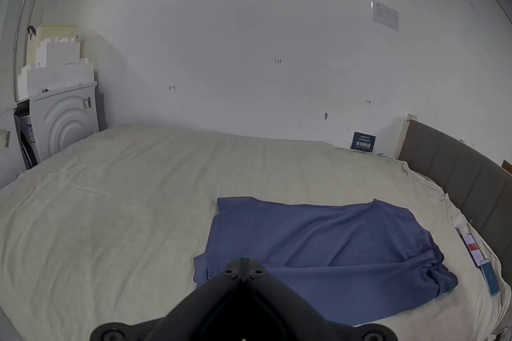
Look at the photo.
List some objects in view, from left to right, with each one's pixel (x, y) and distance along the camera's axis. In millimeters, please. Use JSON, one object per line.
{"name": "blue cloth", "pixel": [355, 264], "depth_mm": 338}
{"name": "dark blue box", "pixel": [363, 142], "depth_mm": 1099}

